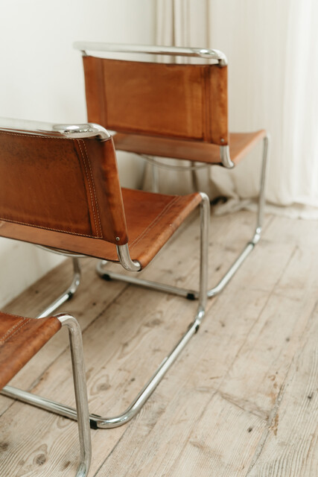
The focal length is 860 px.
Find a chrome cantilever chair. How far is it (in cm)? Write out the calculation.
Pixel: (170, 120)
Edge pixels: (118, 44), (248, 254)
Apparent size = √((248 − 118)² + (254 − 44)²) = 247 px
Actual size ≈ 80.0 cm
Distance from the camera = focal length × actual size ÷ apparent size = 860 × 80.0 ÷ 247 = 278.5 cm
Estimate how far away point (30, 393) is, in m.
2.515
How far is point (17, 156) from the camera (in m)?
2.156
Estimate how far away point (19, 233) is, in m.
2.441
